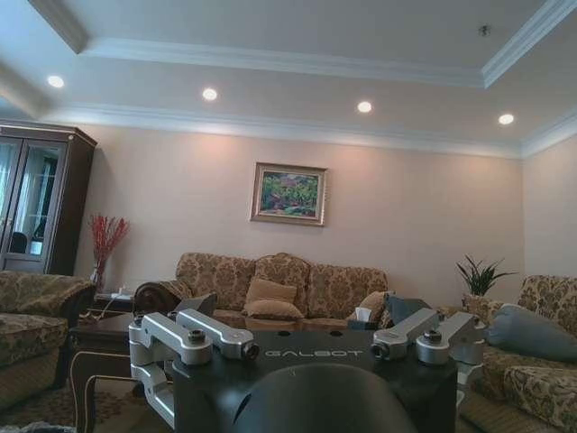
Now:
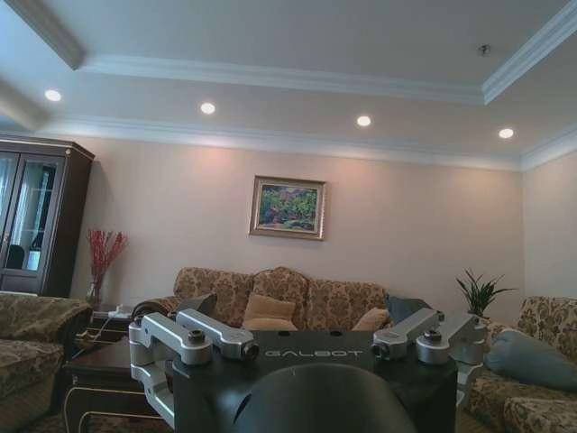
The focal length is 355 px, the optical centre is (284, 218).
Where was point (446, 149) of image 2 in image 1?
[447, 136]
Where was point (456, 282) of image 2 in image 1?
[457, 268]
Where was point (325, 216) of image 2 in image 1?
[326, 202]
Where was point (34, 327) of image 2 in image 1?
[39, 302]
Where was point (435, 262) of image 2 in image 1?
[436, 247]
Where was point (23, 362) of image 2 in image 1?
[29, 331]
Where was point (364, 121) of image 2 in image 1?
[365, 107]
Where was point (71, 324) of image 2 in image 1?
[75, 299]
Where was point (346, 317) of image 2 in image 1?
[347, 301]
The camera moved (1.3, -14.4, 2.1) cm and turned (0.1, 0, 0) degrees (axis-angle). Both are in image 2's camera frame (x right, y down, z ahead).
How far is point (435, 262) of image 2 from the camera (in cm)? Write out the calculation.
Same point in image 1: (436, 247)
Lens distortion: small
Corrected for the turn = (436, 247) rotated by (-0.1, 0, 0) degrees = (436, 248)
Disparity in y = 248 - 262 = -14 px
Pixels from centre = 248 - 218 = 30 px
Depth = (focal length * move down - pixels from centre * move ahead) / disparity = (355 * (-14.4) - 30 * 2.1) / (-14) = (-5112 - 63) / (-14) = -5175 / (-14) = 369.6 cm
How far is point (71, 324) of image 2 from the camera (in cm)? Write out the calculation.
Same point in image 1: (75, 299)
Lens distortion: small
Corrected for the turn = (75, 299) rotated by (-0.1, 0, 0) degrees = (75, 300)
Disparity in y = 300 - 324 = -24 px
Pixels from centre = 300 - 218 = 82 px
Depth = (focal length * move down - pixels from centre * move ahead) / disparity = (355 * (-14.4) - 82 * 2.1) / (-24) = (-5112 - 172.2) / (-24) = -5284.2 / (-24) = 220.2 cm
